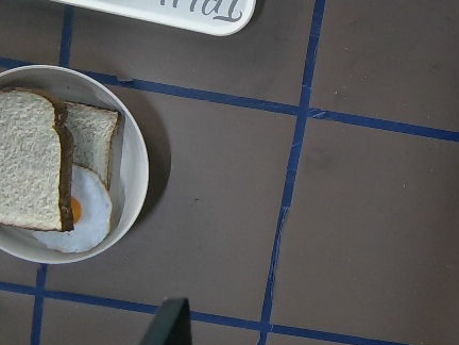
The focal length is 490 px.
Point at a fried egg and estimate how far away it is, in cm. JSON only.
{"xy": [91, 204], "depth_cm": 49.4}
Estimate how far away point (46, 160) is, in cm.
47.0
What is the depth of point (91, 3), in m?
0.48
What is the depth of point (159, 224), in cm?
52.4
